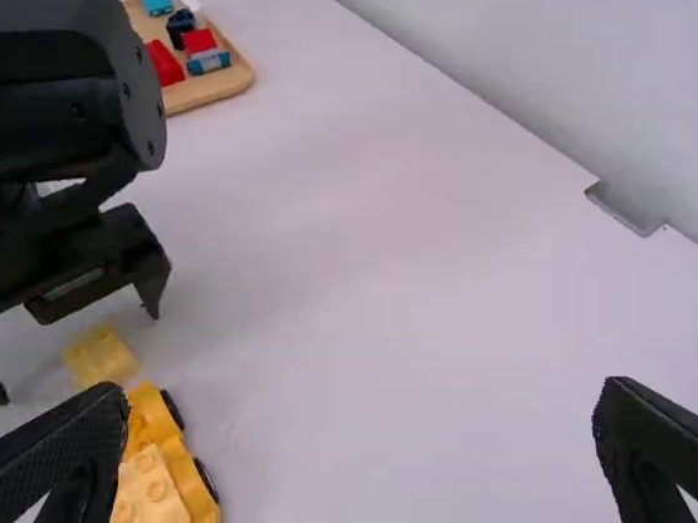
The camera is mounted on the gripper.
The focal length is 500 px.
end effector move to the wheeled car seen at (169, 463) (L/R, U/D, F/B) (metres)	left by 0.10, down by 0.15, forward by 0.10
fingertip advance needed to reach the yellow block seen at (102, 355) (metres)	0.17
L/R of the yellow block seen at (102, 355) w.r.t. gripper	left
